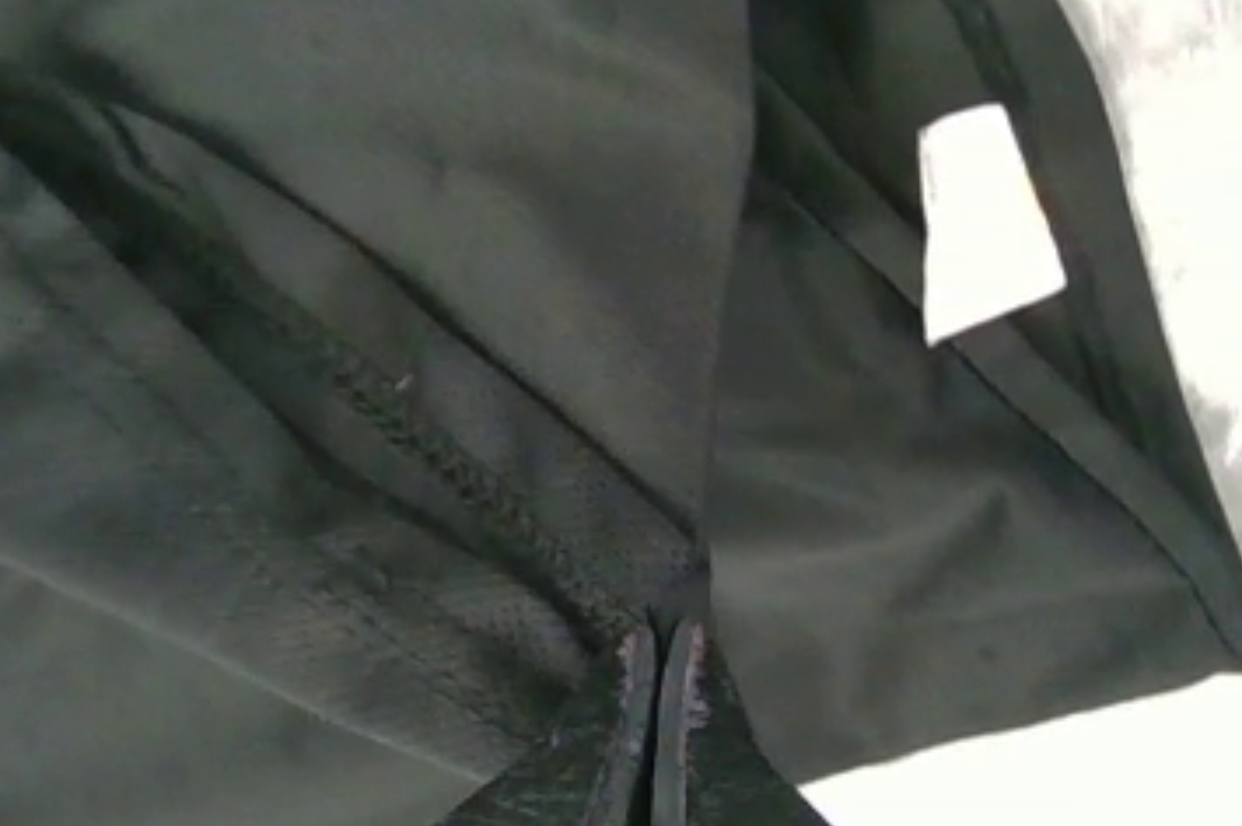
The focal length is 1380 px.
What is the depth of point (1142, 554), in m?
0.223
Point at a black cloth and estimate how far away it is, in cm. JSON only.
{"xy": [246, 208], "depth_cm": 21.1}
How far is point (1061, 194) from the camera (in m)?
0.213
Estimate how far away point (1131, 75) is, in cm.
20.5
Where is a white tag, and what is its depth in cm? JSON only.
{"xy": [991, 257], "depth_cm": 21.7}
